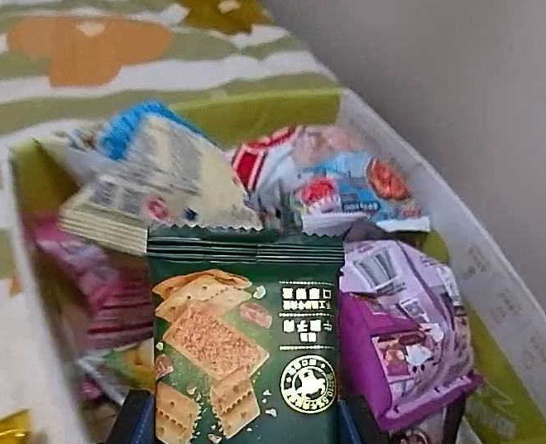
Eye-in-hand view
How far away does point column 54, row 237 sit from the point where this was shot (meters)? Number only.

0.290

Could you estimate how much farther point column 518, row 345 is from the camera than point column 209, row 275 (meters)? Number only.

0.175

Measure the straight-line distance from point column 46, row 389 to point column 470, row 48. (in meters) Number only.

0.903

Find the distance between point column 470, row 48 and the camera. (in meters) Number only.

0.885

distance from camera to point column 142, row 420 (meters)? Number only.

0.098

